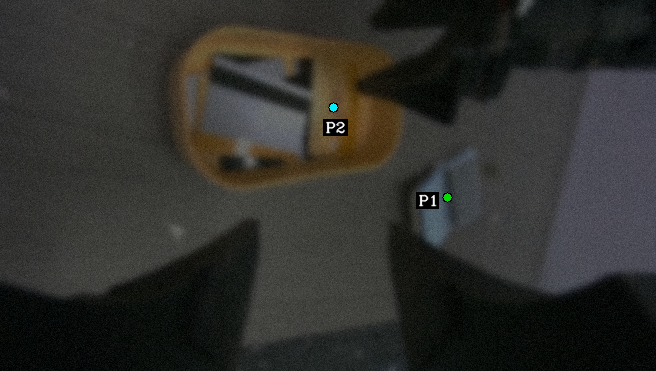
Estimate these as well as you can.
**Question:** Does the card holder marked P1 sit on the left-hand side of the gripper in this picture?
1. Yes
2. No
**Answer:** 2. No

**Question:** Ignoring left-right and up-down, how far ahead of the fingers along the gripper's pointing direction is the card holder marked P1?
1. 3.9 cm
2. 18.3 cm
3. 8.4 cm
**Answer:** 2. 18.3 cm

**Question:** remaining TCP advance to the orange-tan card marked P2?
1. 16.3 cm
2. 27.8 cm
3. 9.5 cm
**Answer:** 1. 16.3 cm

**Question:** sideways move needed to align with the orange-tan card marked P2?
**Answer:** Right: 0.7 cm.

